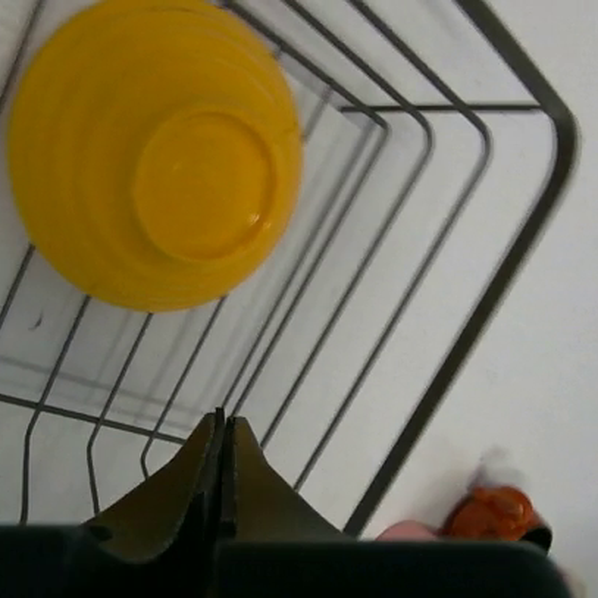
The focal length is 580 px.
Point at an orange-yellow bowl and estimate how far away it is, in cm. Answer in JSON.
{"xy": [155, 140], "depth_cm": 19.4}
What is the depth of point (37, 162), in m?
0.208
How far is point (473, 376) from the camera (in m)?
0.439
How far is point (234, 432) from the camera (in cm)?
12.8
